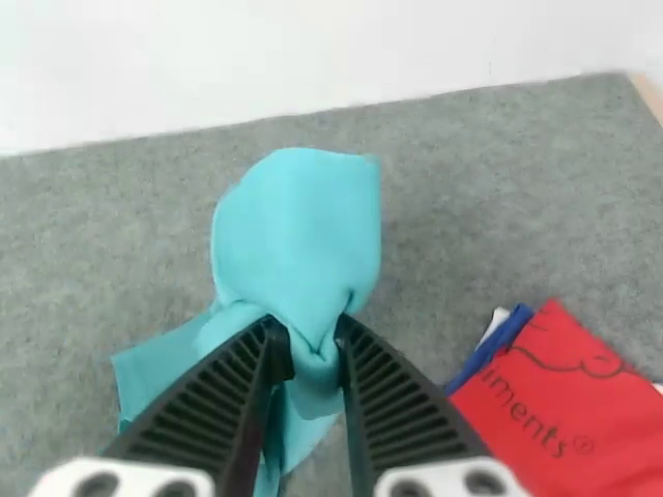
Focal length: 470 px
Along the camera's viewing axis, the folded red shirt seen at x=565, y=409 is 0.318 m out.
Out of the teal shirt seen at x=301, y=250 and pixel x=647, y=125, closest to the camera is the teal shirt seen at x=301, y=250.
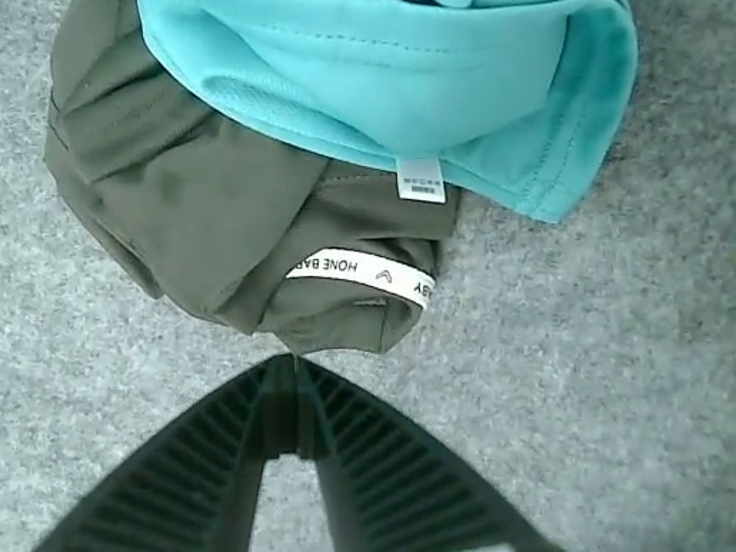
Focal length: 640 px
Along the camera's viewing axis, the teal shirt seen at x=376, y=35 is 0.150 m out.
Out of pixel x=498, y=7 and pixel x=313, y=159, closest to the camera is pixel x=498, y=7.
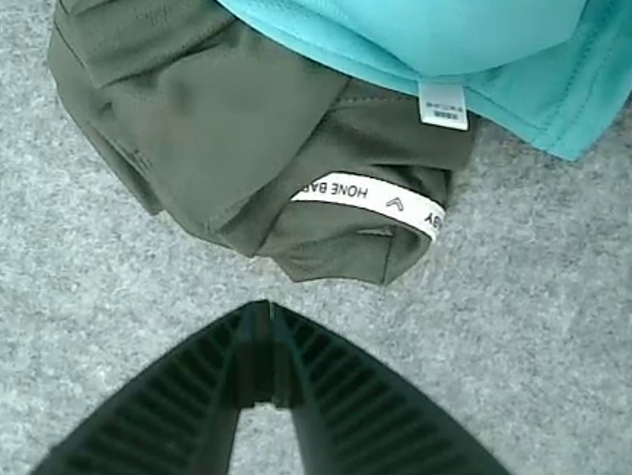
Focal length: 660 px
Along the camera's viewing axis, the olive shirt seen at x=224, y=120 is 0.183 m out.
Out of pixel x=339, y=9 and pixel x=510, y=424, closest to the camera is pixel x=339, y=9.
